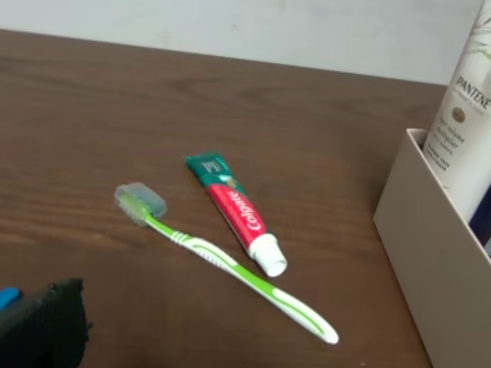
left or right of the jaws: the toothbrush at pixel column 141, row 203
left
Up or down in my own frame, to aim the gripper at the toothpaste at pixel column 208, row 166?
down
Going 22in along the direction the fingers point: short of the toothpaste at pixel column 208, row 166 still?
No.
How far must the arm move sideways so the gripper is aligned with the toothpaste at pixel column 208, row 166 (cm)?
6.8 to the left
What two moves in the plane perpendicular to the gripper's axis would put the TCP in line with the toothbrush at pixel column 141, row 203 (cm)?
10.8 to the left, 11.2 down
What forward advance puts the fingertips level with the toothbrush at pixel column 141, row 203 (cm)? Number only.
20.1
